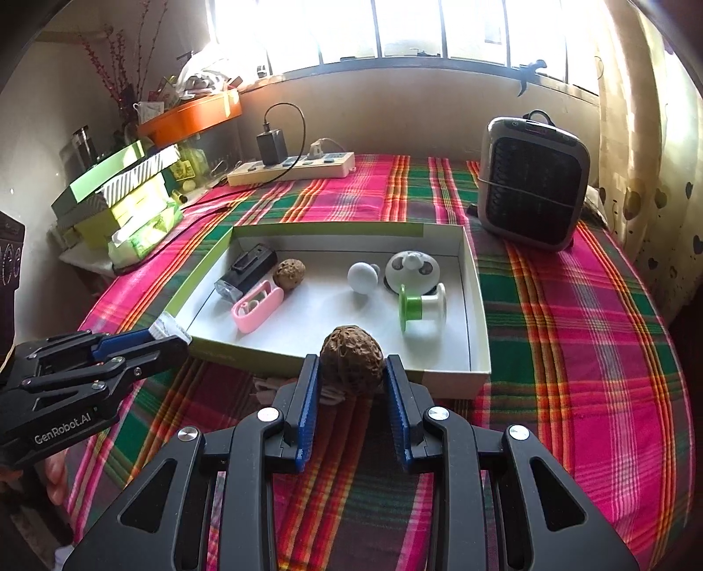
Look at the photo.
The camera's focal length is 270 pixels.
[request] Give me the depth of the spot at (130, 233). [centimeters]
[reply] 31.0 cm
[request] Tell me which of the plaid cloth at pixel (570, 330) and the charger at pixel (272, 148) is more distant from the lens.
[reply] the charger
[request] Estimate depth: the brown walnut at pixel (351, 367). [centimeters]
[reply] 10.6 cm
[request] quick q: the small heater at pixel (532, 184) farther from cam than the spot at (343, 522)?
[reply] yes
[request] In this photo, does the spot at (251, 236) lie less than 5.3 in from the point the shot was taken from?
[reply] no
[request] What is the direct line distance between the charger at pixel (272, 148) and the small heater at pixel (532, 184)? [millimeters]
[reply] 429 mm
